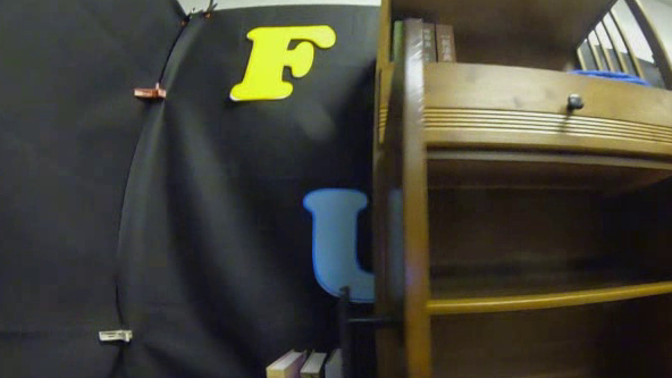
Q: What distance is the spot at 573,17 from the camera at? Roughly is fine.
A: 73 cm
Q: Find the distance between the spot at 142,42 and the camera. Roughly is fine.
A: 89 cm
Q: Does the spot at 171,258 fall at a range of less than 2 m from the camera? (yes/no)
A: Yes
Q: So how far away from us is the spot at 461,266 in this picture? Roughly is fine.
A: 72 cm
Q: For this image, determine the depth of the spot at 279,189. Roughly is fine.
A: 92 cm
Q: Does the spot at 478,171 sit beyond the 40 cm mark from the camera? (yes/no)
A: Yes
